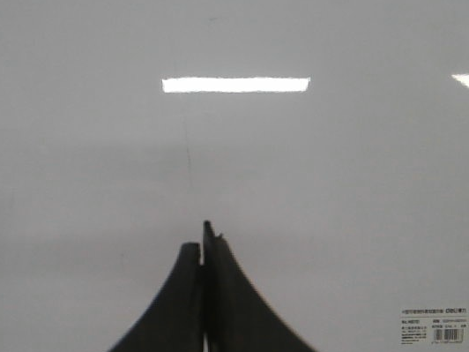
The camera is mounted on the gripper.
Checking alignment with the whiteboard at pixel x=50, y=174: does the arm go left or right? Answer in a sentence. Relative to my fingers, the whiteboard at pixel x=50, y=174 is on my left.
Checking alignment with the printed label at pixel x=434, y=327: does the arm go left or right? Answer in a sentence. Relative to my fingers, the printed label at pixel x=434, y=327 is on my right.
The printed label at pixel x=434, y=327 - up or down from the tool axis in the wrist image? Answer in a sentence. In this camera frame, the fingers aim at the printed label at pixel x=434, y=327 once they move down.
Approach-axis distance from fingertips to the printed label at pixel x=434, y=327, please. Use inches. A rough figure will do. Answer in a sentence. Depth-wise, along the approach, the printed label at pixel x=434, y=327 lies in front of the fingers by 7 inches.
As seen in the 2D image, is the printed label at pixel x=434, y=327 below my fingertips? Yes.
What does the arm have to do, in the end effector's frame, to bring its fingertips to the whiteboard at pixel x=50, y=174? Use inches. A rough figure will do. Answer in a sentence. The hand-frame displacement from the fingertips to the whiteboard at pixel x=50, y=174 is 4 inches to the left, 2 inches down and 8 inches forward.
